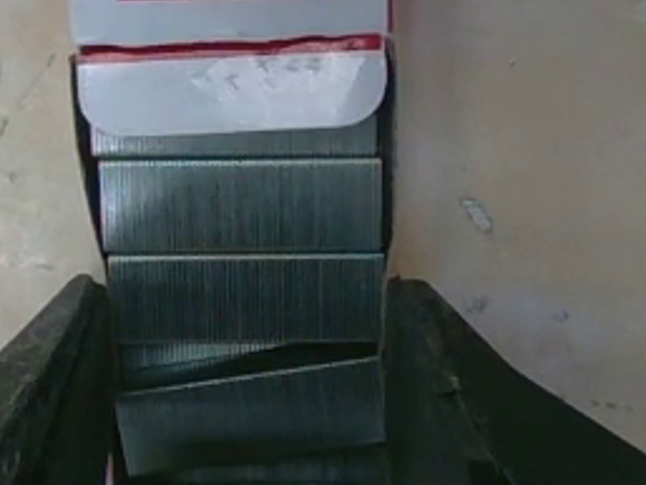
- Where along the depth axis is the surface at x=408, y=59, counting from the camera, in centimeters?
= 14.3
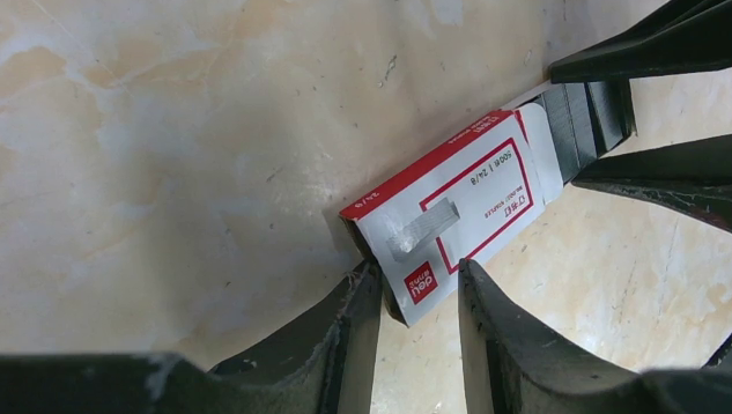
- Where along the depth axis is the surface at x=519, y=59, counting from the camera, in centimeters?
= 17.6
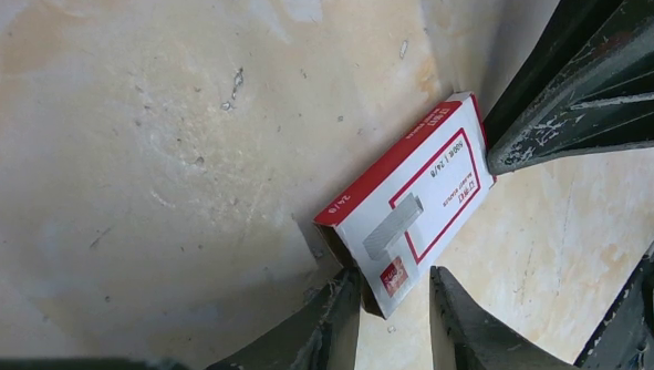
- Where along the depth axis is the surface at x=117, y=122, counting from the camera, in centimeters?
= 10.8
